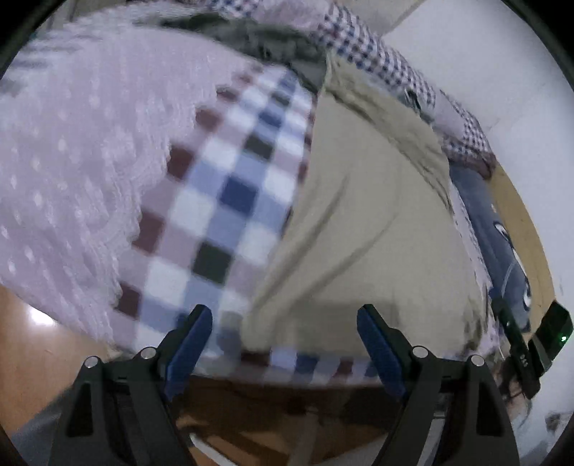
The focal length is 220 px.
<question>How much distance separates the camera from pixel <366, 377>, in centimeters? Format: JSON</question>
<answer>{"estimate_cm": 19.7}</answer>
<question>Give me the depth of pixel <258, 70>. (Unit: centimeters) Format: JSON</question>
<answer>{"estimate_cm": 20.6}</answer>
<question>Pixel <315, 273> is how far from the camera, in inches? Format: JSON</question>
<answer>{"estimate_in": 6.4}</answer>
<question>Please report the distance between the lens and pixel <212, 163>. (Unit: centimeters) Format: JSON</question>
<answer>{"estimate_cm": 13.6}</answer>
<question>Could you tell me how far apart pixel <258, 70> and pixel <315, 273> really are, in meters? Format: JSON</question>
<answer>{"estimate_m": 0.250}</answer>
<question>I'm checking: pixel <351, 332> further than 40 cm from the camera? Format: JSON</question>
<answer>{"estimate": false}</answer>
